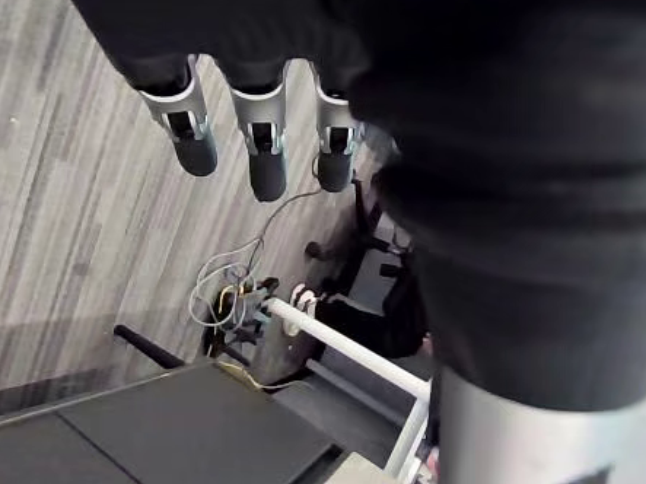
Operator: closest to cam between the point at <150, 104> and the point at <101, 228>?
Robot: The point at <150, 104> is closer to the camera.
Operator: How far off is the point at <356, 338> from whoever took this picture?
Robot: It's 1723 mm away.
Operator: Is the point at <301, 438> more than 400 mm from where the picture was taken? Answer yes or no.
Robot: Yes
